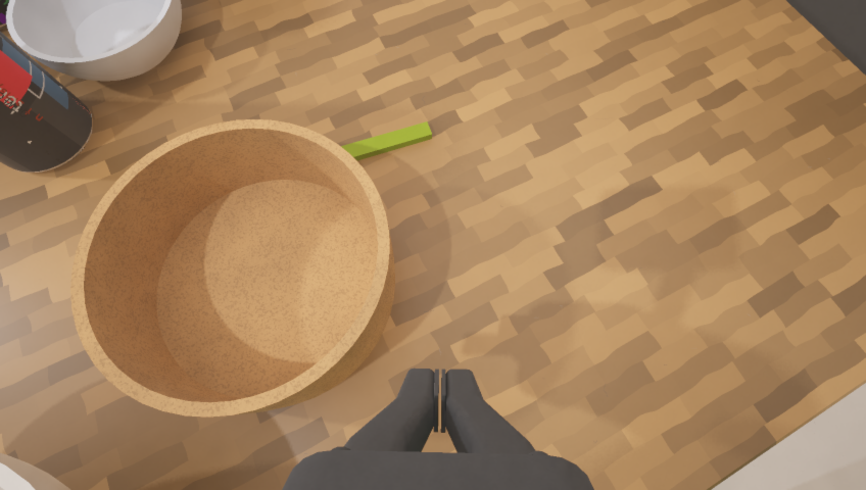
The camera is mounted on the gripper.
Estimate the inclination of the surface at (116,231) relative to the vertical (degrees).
~0°
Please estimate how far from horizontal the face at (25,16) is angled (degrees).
~82°
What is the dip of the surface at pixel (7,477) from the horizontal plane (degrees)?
~0°
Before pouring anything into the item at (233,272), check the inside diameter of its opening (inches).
~5 in
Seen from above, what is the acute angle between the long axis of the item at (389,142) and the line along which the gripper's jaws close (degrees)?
~21°
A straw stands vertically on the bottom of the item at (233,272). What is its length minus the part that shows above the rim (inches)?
~2 in
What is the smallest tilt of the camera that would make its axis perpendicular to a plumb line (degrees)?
~70°
